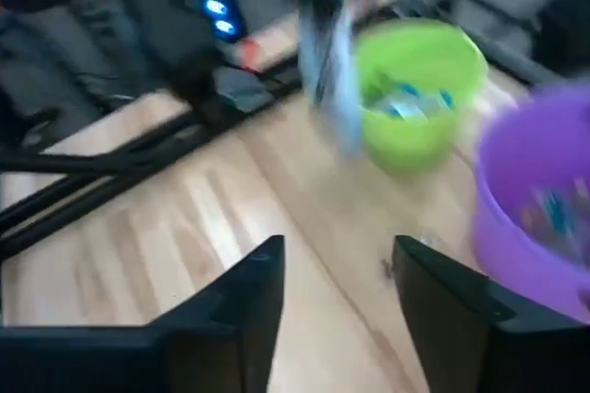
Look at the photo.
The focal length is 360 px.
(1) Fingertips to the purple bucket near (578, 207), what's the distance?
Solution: Approx. 14 in.
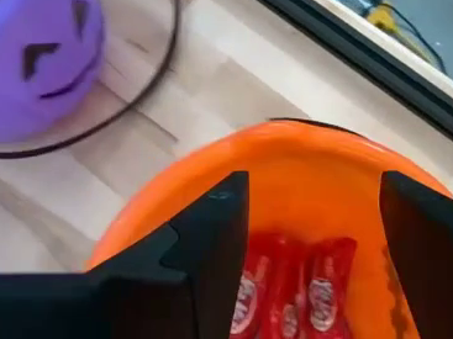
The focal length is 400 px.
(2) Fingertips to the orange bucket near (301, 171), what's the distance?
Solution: Approx. 3 in.
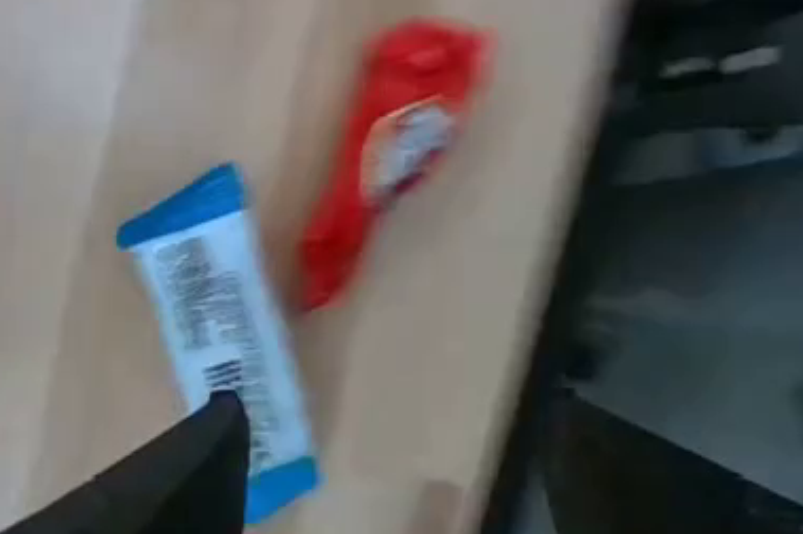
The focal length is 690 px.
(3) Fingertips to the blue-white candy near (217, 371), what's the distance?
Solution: Approx. 3 in.
